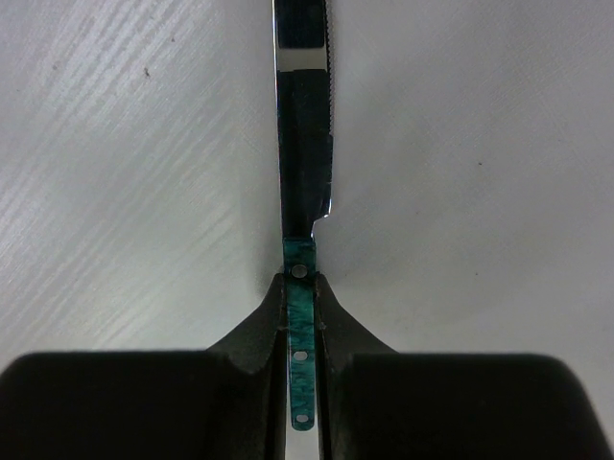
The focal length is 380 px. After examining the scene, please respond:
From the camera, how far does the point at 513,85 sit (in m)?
0.114

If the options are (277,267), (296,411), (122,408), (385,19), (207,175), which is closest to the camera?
(122,408)

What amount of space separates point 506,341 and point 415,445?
0.559ft

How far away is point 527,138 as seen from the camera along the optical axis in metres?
0.123

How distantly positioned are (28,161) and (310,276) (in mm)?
103

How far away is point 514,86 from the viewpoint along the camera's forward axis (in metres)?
0.114

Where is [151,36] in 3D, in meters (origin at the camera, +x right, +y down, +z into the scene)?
(-0.043, -0.055, 0.105)

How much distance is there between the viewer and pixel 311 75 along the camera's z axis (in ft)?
0.360

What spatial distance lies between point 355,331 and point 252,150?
0.067 meters

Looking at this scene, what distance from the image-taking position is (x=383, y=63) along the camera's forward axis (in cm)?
11.0

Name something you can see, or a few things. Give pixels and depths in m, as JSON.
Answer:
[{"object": "handle", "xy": [299, 316], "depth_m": 0.144}]

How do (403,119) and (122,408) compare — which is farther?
(403,119)

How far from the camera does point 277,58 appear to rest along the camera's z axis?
107 millimetres

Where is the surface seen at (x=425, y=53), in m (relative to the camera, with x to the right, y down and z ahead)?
(0.035, -0.052, 0.109)

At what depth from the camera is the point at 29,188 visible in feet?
0.418

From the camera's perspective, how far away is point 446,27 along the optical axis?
106 mm

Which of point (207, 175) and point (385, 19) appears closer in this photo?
point (385, 19)

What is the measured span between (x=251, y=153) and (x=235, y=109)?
0.015m
